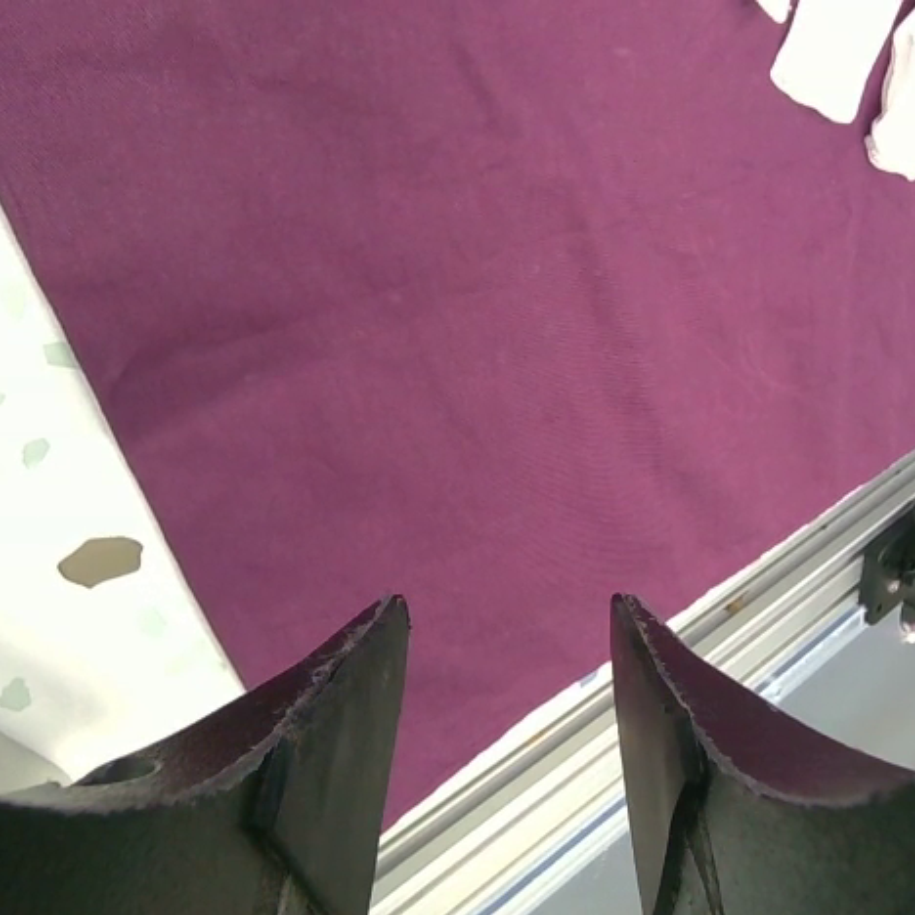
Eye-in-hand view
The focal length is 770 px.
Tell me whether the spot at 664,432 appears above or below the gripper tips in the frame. above
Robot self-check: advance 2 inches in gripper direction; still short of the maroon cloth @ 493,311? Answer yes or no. yes
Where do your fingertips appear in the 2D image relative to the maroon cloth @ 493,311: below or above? below
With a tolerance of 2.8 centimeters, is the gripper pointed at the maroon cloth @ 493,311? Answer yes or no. yes
